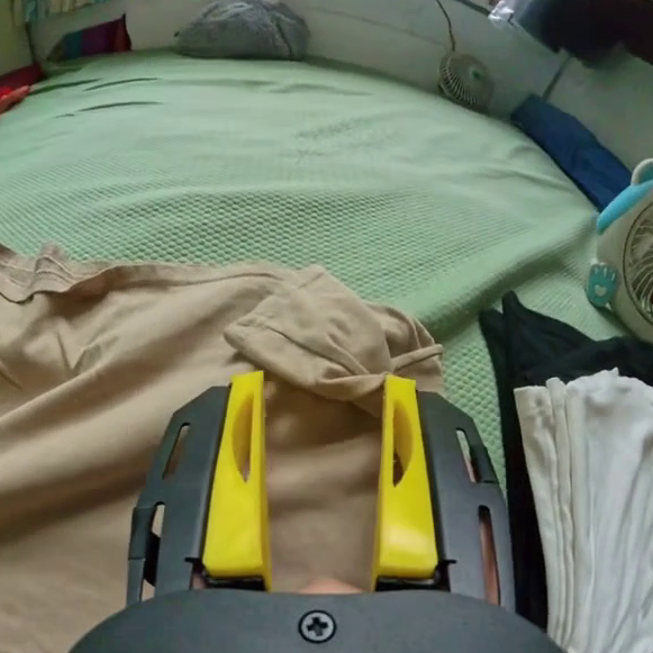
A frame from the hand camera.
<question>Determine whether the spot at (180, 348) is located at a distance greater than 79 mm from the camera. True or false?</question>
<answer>true</answer>
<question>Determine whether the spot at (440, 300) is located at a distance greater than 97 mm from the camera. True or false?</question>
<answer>true</answer>
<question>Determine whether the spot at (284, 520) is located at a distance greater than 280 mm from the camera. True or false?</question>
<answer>false</answer>
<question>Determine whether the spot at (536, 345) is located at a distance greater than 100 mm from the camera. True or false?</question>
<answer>true</answer>
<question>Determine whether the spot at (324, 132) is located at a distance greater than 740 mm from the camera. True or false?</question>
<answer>false</answer>
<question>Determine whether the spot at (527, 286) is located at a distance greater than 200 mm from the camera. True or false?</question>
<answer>true</answer>
